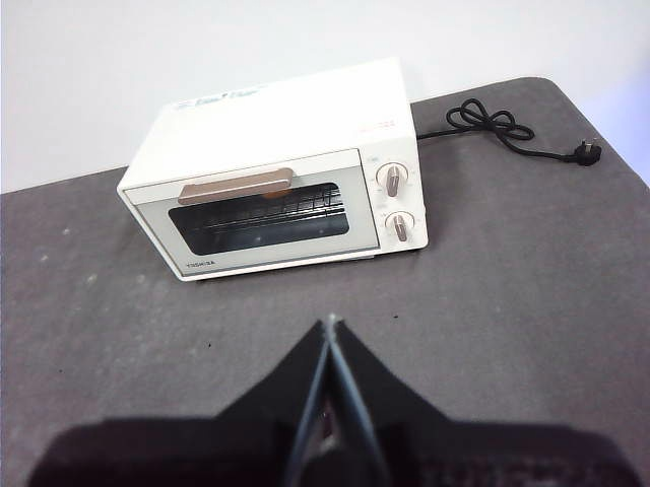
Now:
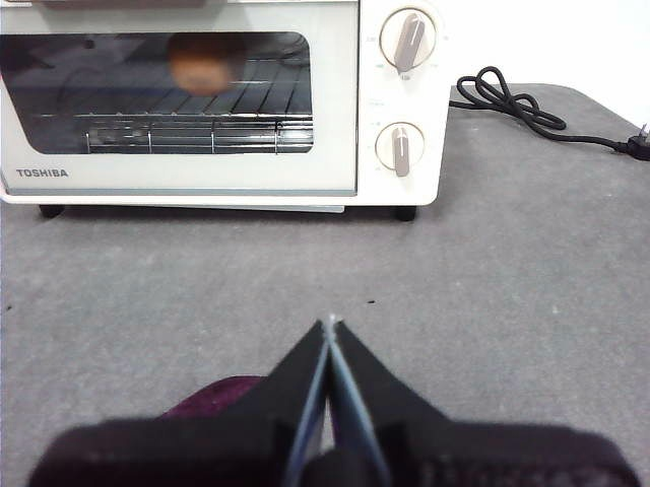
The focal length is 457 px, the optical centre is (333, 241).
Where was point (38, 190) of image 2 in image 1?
[198, 272]
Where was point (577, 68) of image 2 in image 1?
[552, 61]
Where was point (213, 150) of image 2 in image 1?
[292, 239]
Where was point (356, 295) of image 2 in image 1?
[387, 313]
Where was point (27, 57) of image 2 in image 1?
[188, 215]
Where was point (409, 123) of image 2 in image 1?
[403, 211]
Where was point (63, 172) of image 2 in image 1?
[212, 262]
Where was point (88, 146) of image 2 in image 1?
[223, 248]
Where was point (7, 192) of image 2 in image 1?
[182, 275]
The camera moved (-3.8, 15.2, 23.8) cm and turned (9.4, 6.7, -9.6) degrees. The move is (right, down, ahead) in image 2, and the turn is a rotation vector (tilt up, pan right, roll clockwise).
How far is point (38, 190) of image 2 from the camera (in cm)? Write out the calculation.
Match in image 1: (198, 272)
Lens distortion: small
Without the rotation = (198, 272) rotated by (-9.4, -6.7, 9.6) degrees = (124, 322)
Disparity in y = 322 - 190 = 132 px
Pixels from centre = 322 - 241 = 81 px
Depth = (focal length × move down - pixels from centre × move ahead) / disparity = (457 × 15.2 - 81 × 23.8) / 132 = (6946.4 - 1927.8) / 132 = 5018.6 / 132 = 38.0 cm
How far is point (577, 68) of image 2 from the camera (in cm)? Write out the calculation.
Match in image 1: (552, 61)
Lens distortion: small
Without the rotation = (552, 61) rotated by (-9.4, -6.7, 9.6) degrees = (500, 180)
Disparity in y = 180 - 68 = 112 px
Pixels from centre = 180 - 241 = -61 px
Depth = (focal length × move down - pixels from centre × move ahead) / disparity = (457 × 15.2 - (-61) × 23.8) / 112 = (6946.4 - (-1451.8)) / 112 = 8398.2 / 112 = 75.0 cm
